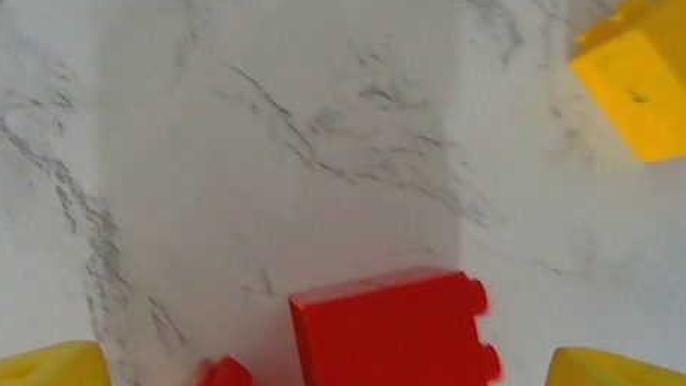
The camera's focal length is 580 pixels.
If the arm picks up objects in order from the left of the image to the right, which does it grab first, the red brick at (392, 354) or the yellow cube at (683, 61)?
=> the red brick
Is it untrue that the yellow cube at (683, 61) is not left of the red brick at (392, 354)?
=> no
